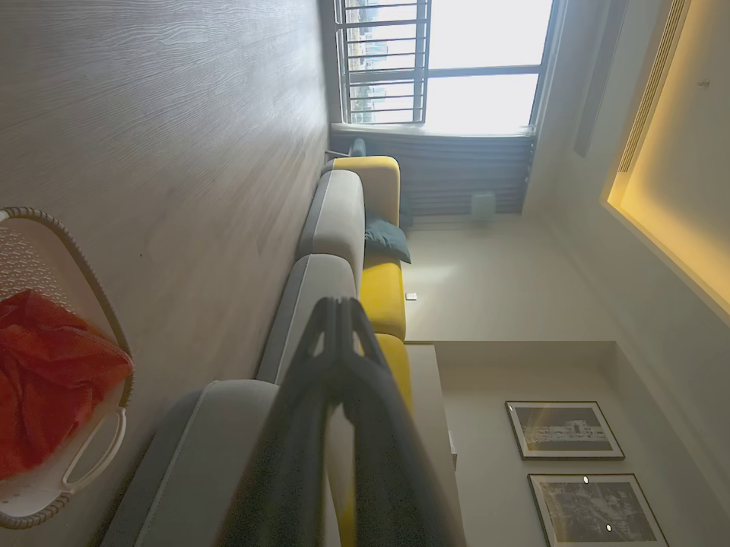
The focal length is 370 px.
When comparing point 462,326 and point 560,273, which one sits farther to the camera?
point 560,273

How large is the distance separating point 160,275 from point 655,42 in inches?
149.52

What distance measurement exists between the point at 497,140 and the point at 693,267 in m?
2.069

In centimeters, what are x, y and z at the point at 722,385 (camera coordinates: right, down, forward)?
(222.3, 70.0, 234.5)

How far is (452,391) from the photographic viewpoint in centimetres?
300.6

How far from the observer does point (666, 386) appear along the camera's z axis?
2744mm

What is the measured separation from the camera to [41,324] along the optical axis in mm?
433

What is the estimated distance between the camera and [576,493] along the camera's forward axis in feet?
8.126

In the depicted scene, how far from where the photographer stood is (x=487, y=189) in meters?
4.267

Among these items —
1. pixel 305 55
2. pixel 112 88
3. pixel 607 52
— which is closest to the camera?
pixel 112 88

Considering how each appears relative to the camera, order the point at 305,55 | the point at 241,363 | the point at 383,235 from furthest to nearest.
the point at 383,235, the point at 305,55, the point at 241,363

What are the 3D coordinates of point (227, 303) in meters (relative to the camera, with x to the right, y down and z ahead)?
(-0.451, 0.099, 1.210)

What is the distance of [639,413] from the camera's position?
2.820 metres

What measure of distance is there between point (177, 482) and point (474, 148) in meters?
4.050

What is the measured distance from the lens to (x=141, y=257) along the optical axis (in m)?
0.763

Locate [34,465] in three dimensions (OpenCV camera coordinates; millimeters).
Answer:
(-370, 216, 394)

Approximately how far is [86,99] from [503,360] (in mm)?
3105

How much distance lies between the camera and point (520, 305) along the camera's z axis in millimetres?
3283

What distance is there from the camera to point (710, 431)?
2386 millimetres

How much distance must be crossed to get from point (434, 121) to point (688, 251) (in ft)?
8.289

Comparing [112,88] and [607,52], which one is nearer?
[112,88]

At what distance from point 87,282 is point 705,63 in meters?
3.804

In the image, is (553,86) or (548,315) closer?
(548,315)
